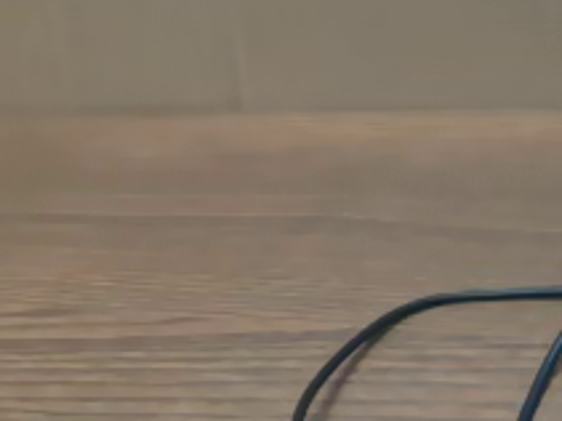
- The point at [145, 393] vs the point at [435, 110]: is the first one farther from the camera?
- no
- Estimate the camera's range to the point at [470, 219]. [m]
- approx. 0.490 m
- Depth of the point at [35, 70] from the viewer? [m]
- approx. 0.678 m
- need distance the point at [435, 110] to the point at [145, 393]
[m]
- approx. 0.326 m
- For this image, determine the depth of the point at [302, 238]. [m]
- approx. 0.488 m
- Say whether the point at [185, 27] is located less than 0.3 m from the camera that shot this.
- no
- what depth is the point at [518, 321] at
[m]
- approx. 0.410 m
